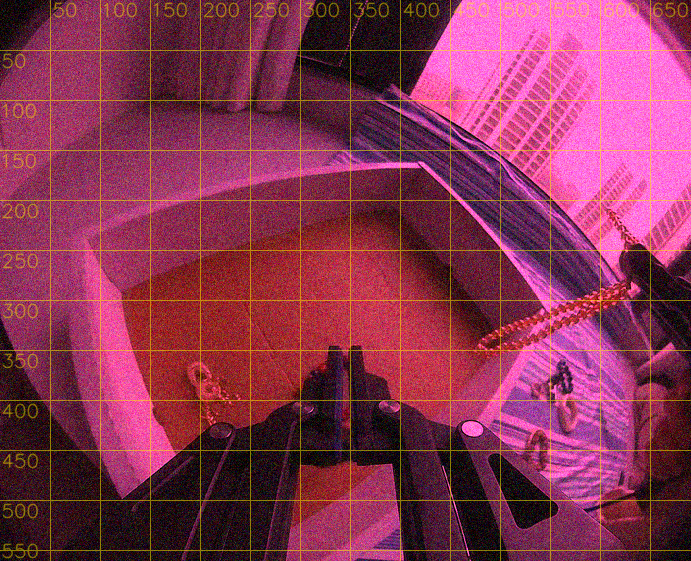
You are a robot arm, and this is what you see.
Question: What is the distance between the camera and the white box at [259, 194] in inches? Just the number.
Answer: 10.2

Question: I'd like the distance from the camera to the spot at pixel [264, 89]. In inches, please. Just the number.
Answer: 20.0

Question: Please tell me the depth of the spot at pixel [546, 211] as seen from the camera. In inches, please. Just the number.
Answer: 21.4

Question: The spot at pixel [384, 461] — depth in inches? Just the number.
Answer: 2.6

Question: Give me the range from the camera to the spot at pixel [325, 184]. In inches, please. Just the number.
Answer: 12.1

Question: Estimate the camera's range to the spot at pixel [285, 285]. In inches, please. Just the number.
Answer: 12.0

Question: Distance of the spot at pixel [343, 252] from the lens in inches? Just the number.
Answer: 14.2

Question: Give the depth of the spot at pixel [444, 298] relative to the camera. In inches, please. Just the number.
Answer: 14.9

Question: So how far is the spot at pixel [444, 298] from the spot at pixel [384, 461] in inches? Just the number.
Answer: 13.6

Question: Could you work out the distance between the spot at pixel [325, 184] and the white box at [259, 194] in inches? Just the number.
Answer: 3.4

